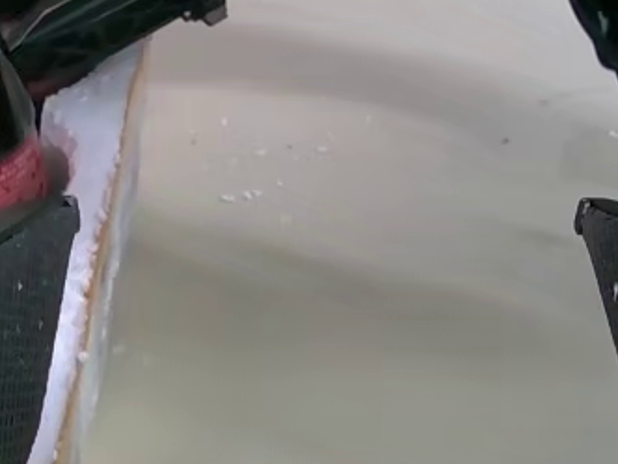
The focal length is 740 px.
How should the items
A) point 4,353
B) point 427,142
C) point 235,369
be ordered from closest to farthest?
point 4,353 → point 235,369 → point 427,142

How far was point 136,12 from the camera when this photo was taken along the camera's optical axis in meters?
0.25

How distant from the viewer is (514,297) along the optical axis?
0.35 m

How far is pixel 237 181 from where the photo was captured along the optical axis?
376 mm

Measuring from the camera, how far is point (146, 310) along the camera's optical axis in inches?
12.15

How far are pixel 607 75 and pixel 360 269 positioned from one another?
0.945ft

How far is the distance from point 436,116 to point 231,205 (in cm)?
15.5

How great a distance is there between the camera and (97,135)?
23.4 centimetres

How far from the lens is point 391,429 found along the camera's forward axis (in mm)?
290

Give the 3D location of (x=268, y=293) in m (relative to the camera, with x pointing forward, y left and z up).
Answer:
(0.328, 0.018, -0.027)

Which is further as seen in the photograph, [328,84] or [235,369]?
[328,84]

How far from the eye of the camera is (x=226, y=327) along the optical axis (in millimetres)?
311

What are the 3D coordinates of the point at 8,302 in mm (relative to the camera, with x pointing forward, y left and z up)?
(78, 32, -8)

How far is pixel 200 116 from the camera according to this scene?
408mm

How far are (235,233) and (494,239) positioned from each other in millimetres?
130

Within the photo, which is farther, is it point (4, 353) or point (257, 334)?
point (257, 334)

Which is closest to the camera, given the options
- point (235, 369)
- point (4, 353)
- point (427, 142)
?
point (4, 353)

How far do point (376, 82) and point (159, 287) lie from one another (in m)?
0.22

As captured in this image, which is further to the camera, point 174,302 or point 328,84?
point 328,84

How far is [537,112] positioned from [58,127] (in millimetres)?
330

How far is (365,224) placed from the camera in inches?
14.56

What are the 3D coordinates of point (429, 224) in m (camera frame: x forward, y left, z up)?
(0.377, -0.060, 0.004)

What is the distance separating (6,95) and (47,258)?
12.7cm
